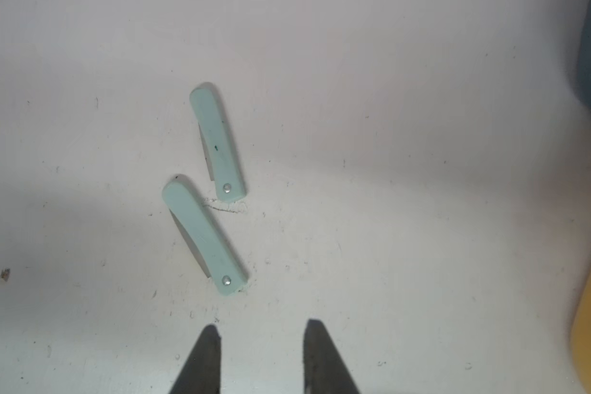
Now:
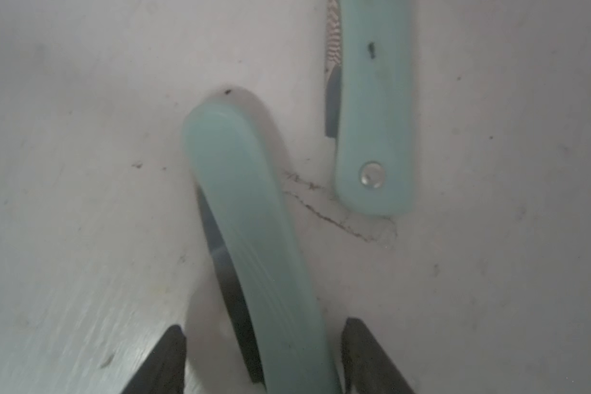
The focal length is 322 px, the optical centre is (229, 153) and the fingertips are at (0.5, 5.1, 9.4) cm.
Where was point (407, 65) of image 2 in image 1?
[229, 148]
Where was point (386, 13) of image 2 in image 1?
[218, 134]
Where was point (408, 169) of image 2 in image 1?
[238, 182]
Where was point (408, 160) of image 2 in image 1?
[237, 179]
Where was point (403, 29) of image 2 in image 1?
[226, 136]
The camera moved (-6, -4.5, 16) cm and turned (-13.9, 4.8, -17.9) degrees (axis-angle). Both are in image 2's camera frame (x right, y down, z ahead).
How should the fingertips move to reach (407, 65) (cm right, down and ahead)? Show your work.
Match in image 1: (229, 148)
Lens distortion: small
Corrected for the turn = (229, 148) rotated by (13.9, -4.8, 17.9) degrees = (216, 65)
Shift in x = 216 - 407 = -191 px
Pixels from centre = 216 - 229 = -13 px
Depth = (focal length * move right - pixels from centre * move ahead) / shift = (322 * (-6) - (-13) * 16) / (-191) = (-1932 - (-208)) / (-191) = -1724 / (-191) = 9.0 cm
Right of the camera ~ 5.0 cm
Down from the camera ~ -2.3 cm
From the fingertips = (right, down, depth) - fingertips = (5.0, -2.3, 9.0) - (0.5, 5.1, 9.4) = (4.5, -7.4, -0.4) cm
If I closed now, would that point be between the fingertips? no
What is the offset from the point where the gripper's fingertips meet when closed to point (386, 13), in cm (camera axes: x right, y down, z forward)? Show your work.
Match in image 1: (218, 134)
Lens distortion: small
Corrected for the turn = (218, 134) rotated by (13.9, -4.8, 17.9) degrees = (209, 47)
Shift in x = 209 - 386 = -177 px
Pixels from centre = 209 - 229 = -20 px
Depth = (focal length * move right - pixels from centre * move ahead) / shift = (322 * (-6) - (-20) * 16) / (-177) = (-1932 - (-320)) / (-177) = -1612 / (-177) = 9.1 cm
Right of the camera ~ 4.4 cm
Down from the camera ~ -3.7 cm
From the fingertips = (right, down, depth) - fingertips = (4.4, -3.7, 9.1) - (0.5, 5.1, 9.4) = (3.9, -8.8, -0.3) cm
If I closed now, would that point be between the fingertips? no
